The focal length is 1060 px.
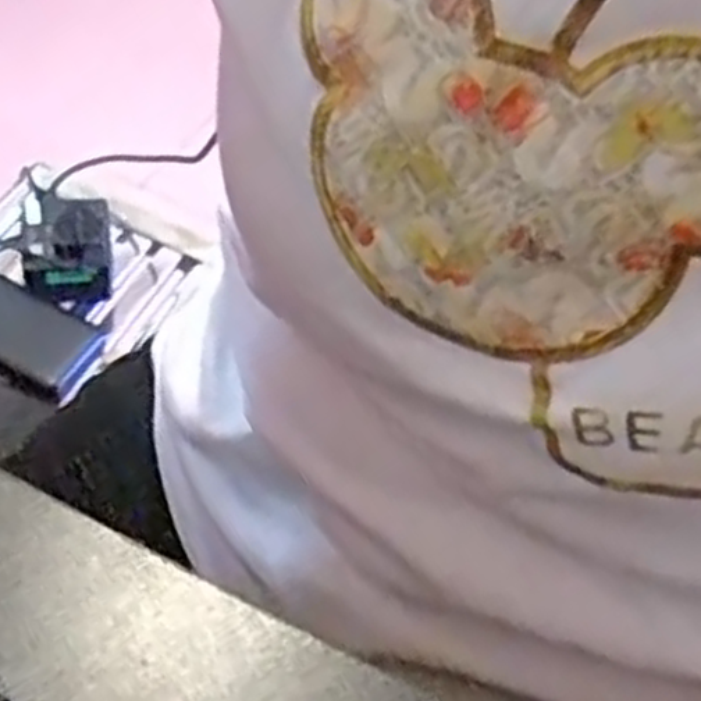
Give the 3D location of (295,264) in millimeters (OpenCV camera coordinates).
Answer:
(-14, -21, 264)

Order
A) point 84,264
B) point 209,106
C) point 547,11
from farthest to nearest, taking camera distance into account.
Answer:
point 209,106
point 84,264
point 547,11

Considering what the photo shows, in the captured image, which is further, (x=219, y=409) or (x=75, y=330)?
(x=75, y=330)

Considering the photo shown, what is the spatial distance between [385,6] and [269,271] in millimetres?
90

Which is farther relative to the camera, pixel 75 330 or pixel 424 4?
pixel 75 330

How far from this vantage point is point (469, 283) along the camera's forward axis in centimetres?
22.5

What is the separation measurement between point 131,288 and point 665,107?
0.720 m

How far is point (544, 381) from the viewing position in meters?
0.232

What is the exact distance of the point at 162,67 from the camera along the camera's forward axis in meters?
1.012

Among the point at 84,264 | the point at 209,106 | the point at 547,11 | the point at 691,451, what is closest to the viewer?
the point at 547,11

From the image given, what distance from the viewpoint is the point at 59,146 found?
98.7 centimetres

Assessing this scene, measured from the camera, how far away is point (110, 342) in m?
0.832

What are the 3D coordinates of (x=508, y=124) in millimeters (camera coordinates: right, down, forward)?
(29, -42, 204)

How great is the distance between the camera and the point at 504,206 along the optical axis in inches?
8.31

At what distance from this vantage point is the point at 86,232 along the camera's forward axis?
0.831 meters

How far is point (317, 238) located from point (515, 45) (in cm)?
7.0

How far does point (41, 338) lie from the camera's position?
0.811 m

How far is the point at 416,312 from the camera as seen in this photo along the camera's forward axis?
235 millimetres

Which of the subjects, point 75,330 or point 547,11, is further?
point 75,330

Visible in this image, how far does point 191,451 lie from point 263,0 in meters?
0.207

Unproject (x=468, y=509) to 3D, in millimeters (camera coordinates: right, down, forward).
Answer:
(31, 43, 288)

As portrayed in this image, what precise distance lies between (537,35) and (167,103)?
877 mm

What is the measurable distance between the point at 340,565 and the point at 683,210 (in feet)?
0.601
